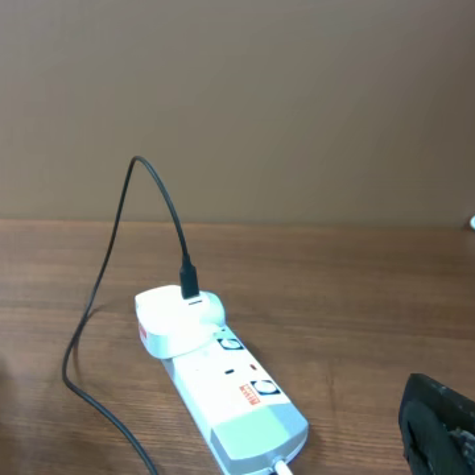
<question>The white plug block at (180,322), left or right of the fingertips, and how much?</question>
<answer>left: 1.3cm</answer>
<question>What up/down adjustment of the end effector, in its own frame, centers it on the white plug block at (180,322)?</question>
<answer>down: 13.0cm</answer>
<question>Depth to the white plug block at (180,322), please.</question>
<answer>33.6cm</answer>
